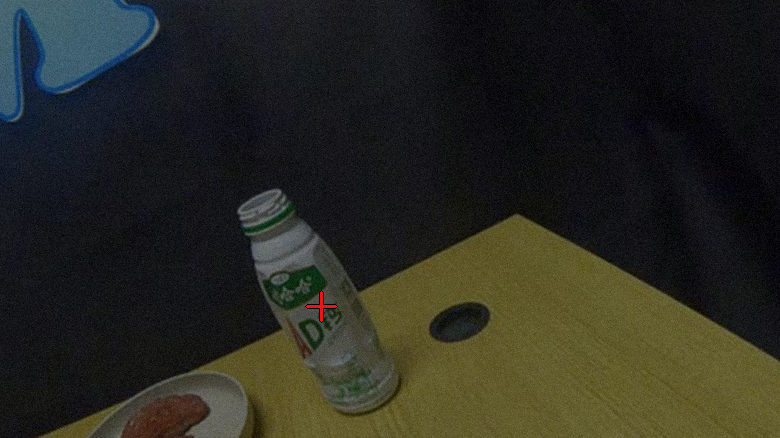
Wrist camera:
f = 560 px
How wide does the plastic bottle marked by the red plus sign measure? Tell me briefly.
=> My estimate is 6.3 cm.
